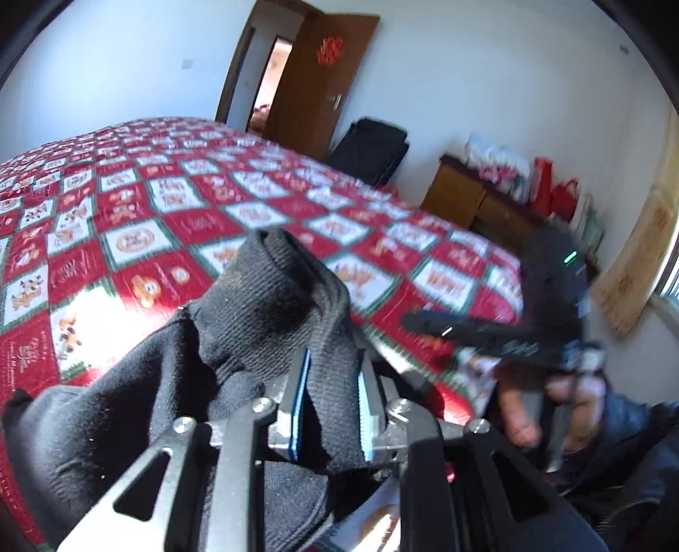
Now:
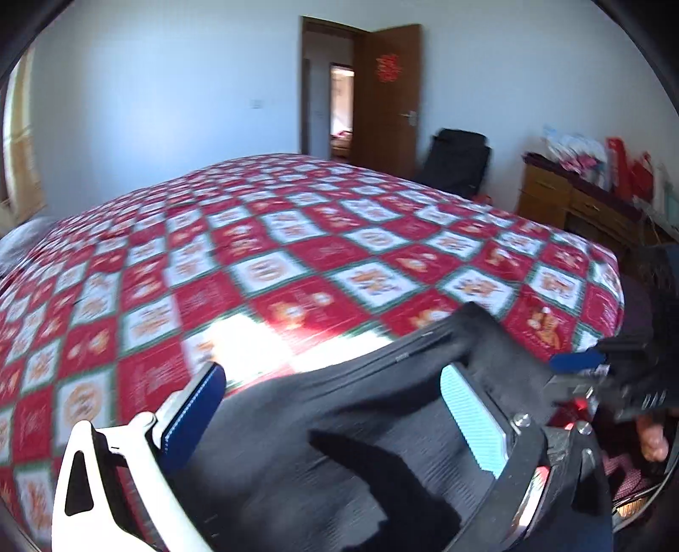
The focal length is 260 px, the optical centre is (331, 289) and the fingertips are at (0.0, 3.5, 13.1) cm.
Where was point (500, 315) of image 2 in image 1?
[370, 309]
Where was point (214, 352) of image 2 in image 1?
[74, 329]
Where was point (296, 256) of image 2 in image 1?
[169, 227]
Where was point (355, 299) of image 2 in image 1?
[215, 278]
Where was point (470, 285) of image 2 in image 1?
[344, 273]
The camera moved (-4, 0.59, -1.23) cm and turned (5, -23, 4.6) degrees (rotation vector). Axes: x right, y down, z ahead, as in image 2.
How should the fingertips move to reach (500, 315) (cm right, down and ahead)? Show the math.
Same point in image 1: (370, 309)
Lens distortion: too large to triangulate
Depth ≈ 25.7 cm
Right of the camera ≈ 19.7 cm
Down from the camera ≈ 3.1 cm
Offset = (right, down, depth) − fingertips = (19.7, 3.1, 25.7) − (0.0, 3.5, 13.1) = (19.7, -0.4, 12.6) cm
Between the fingers? no
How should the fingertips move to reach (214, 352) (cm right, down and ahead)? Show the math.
Same point in image 1: (74, 329)
Lens distortion: too large to triangulate
Depth ≈ 22.7 cm
Right of the camera ≈ -11.2 cm
Down from the camera ≈ 6.1 cm
Offset = (right, down, depth) − fingertips = (-11.2, 6.1, 22.7) − (0.0, 3.5, 13.1) = (-11.2, 2.6, 9.6) cm
Between the fingers? no
